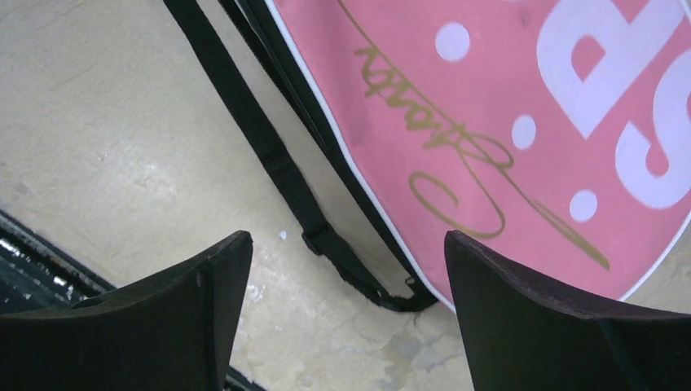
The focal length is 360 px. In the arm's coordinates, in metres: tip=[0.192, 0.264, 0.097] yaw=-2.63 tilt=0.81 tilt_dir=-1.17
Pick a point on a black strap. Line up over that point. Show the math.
Black strap: pixel (327, 244)
Going straight down, the gripper lands at: (334, 211)
Gap right in the image: about -0.005 m
Gap up in the image: about -0.023 m
Image right, in the arm's axes = (cos(yaw), sin(yaw)) = (cos(-2.63), sin(-2.63)) = (-0.872, -0.490)
Image up, in the arm's axes = (-sin(yaw), cos(yaw)) = (0.490, -0.872)
Move = gap right * image right + gap up * image up = -0.005 * (-0.872, -0.490) + (-0.023) * (0.490, -0.872) = (-0.007, 0.023) m
New position = tip + move = (0.192, 0.264) + (-0.007, 0.023) = (0.185, 0.287) m
Distance to move = sqrt((-0.007)^2 + 0.023^2) = 0.024 m
Lined up before moving (within 0.02 m)? 0.024 >= 0.02, so no
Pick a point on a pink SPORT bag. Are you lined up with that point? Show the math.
Pink SPORT bag: pixel (493, 110)
Going straight down, the gripper lands at: (334, 211)
Gap right in the image: about 0.094 m
Gap up in the image: about 0.064 m
Image right, in the arm's axes = (cos(yaw), sin(yaw)) = (cos(-2.63), sin(-2.63)) = (-0.872, -0.490)
Image up, in the arm's axes = (-sin(yaw), cos(yaw)) = (0.490, -0.872)
Move = gap right * image right + gap up * image up = 0.094 * (-0.872, -0.490) + 0.064 * (0.490, -0.872) = (-0.051, -0.102) m
New position = tip + move = (0.192, 0.264) + (-0.051, -0.102) = (0.141, 0.162) m
Distance to move = sqrt((-0.051)^2 + (-0.102)^2) = 0.114 m
Lined up (within 0.02 m)? 0.114 >= 0.02, so no
